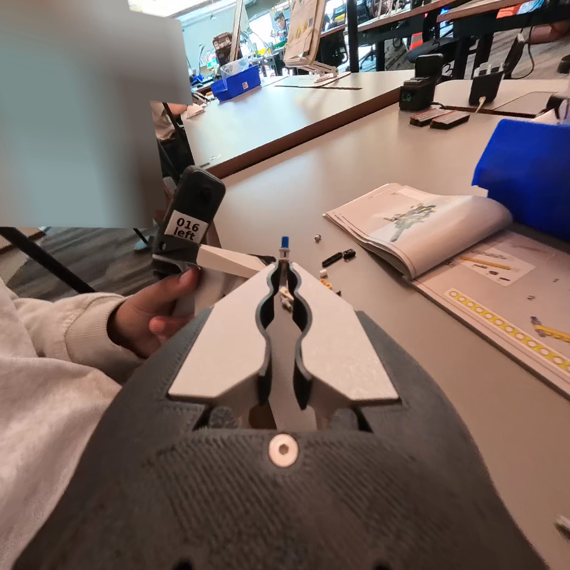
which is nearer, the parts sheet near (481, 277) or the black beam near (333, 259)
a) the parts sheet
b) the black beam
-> a
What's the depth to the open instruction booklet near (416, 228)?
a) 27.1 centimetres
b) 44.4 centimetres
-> a
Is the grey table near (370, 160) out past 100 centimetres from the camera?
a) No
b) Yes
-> a
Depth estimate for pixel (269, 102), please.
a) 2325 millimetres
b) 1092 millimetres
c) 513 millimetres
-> b
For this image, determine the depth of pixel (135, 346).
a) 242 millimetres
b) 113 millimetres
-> a
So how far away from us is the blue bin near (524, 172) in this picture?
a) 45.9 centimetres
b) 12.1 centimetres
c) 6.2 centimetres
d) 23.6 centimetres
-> d
